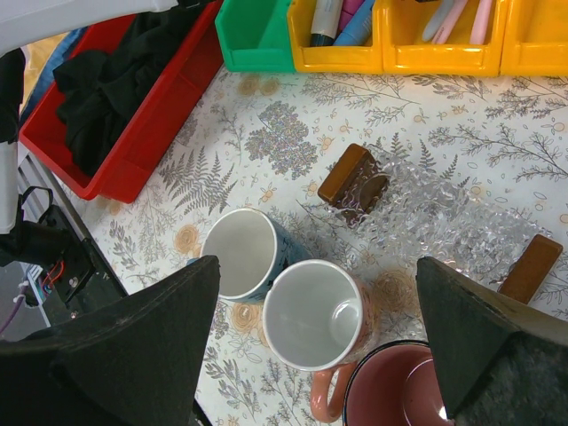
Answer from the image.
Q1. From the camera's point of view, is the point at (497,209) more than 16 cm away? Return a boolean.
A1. true

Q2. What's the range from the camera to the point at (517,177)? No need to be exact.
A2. 34 cm

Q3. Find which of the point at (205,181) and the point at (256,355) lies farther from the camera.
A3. the point at (205,181)

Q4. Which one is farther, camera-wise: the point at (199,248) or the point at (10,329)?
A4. the point at (10,329)

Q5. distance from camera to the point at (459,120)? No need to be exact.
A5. 39 cm

